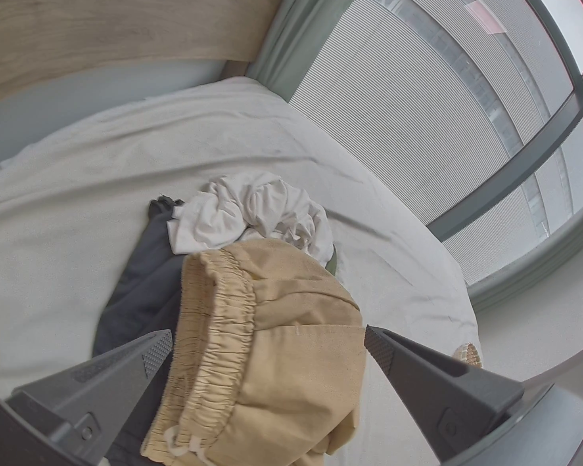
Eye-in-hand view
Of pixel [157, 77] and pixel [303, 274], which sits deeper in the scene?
Pixel [157, 77] sits farther back.

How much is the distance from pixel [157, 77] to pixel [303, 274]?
My estimate is 65.7cm.

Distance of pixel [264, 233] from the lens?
It's about 31.7cm away.

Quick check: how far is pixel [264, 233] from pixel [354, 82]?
Just about 106.9cm.

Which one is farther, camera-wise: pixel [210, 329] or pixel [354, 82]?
The farther one is pixel [354, 82].

